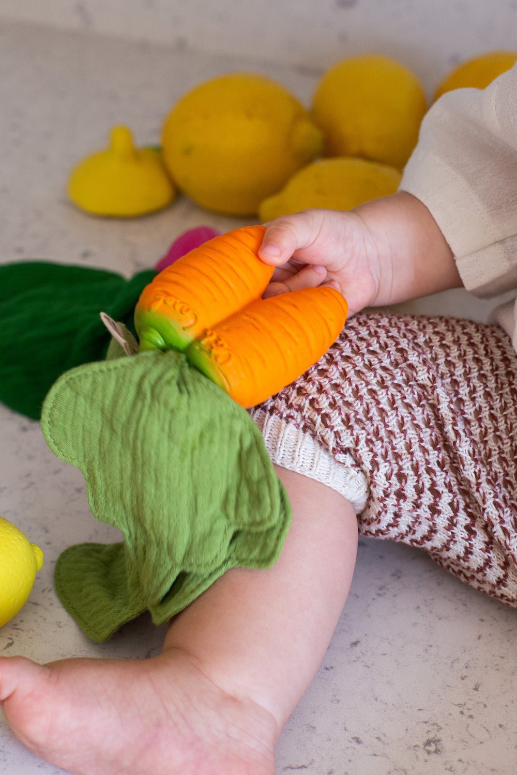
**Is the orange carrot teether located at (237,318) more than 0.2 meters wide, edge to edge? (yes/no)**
no

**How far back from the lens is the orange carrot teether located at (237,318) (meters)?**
0.525 meters or so.

